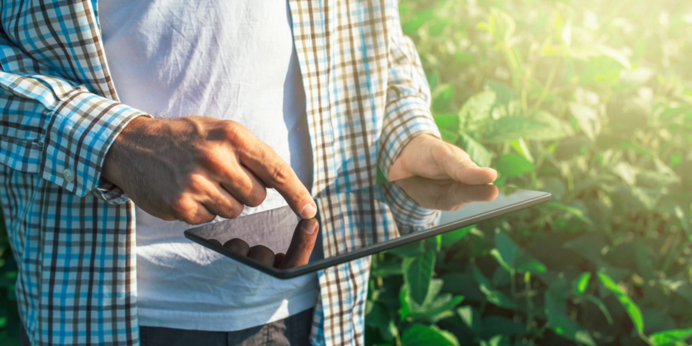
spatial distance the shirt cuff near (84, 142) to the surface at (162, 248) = 14.3 centimetres
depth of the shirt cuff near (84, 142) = 59.2 centimetres
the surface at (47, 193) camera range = 67.3 centimetres
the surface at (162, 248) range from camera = 68.9 centimetres
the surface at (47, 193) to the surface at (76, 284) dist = 9.0 centimetres
